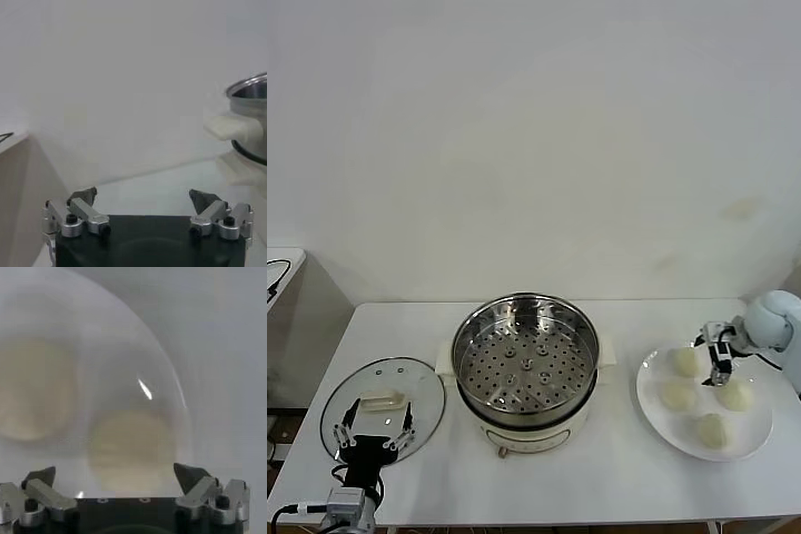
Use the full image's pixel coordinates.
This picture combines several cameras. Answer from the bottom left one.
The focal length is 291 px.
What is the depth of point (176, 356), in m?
0.301
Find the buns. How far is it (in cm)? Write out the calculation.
Position in the image: (29, 390)
Edges: (27, 338), (27, 441)
Apparent size = 441 - 338 = 103 px
True size ≈ 8.7 cm
Distance from the camera = focal length · true size / apparent size = 291 · 8.7 / 103 = 24.6 cm
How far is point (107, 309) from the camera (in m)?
0.256
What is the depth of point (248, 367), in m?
0.333
